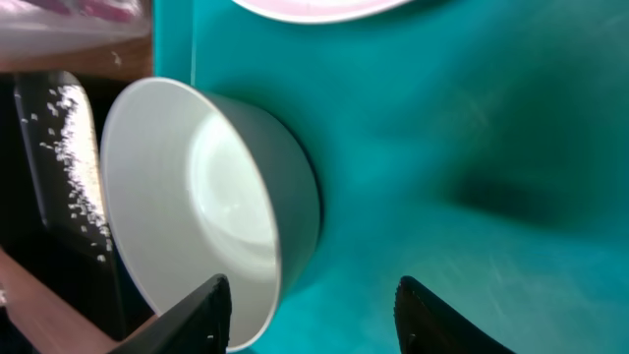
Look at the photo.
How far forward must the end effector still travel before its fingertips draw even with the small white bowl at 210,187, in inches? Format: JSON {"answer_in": 3.7}
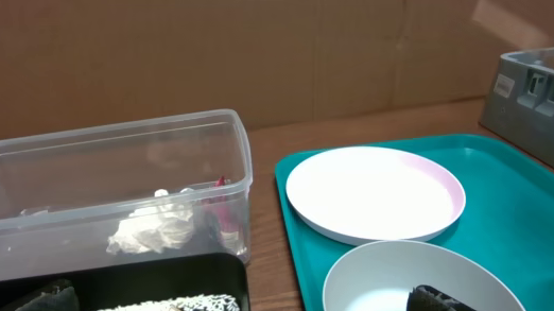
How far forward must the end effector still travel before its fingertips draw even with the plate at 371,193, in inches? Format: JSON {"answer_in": 11.0}
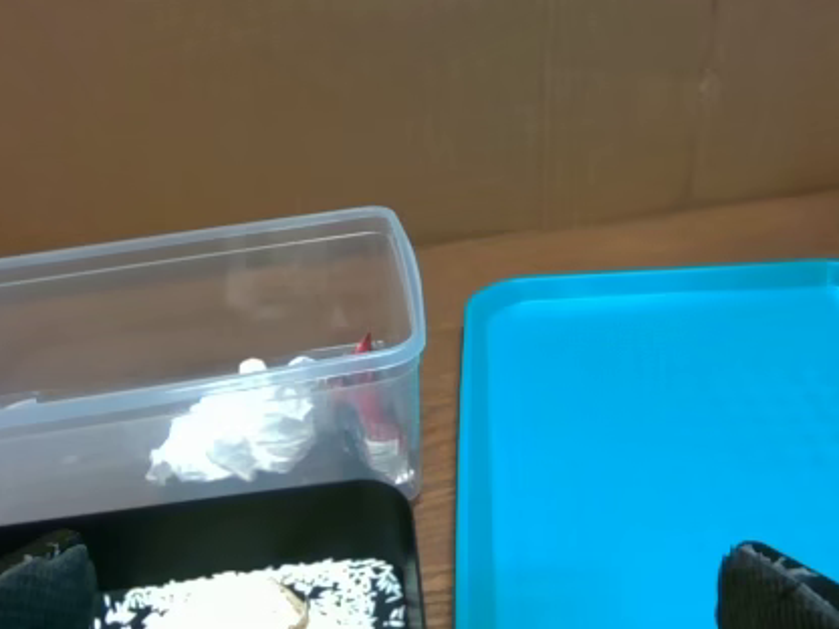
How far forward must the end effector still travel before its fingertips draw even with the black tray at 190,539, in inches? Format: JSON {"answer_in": 5.9}
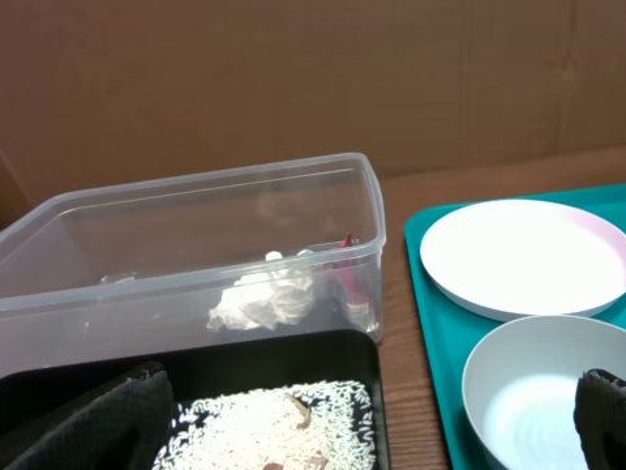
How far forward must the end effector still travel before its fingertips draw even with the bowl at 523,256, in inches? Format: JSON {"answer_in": 11.0}
